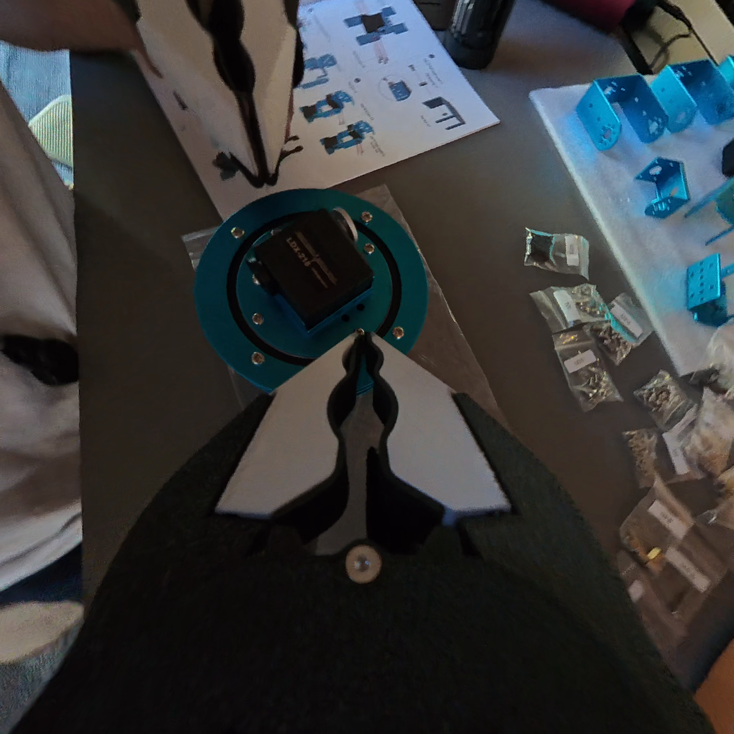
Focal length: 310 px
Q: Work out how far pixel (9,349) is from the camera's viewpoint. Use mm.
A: about 181 millimetres
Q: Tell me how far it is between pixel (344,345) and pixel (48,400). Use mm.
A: about 218 millimetres
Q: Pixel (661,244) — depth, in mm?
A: about 285 millimetres
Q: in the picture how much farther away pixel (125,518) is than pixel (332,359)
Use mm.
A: about 79 millimetres
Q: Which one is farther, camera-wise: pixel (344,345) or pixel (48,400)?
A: pixel (48,400)
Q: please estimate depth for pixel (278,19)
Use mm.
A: about 129 millimetres
